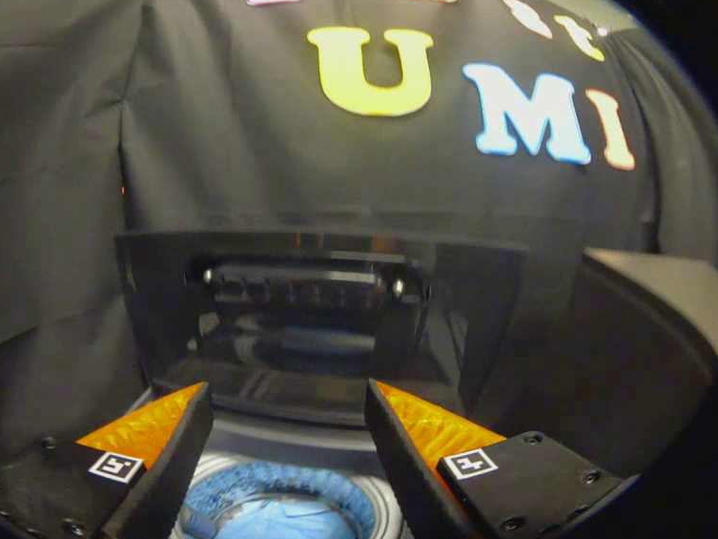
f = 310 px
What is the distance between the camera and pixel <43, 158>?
Approx. 0.321 m.
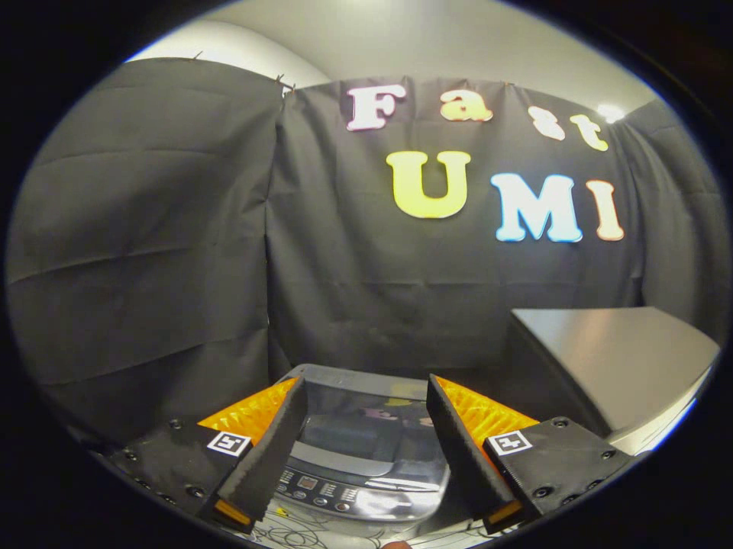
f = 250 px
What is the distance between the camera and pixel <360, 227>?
Approx. 0.904 m.
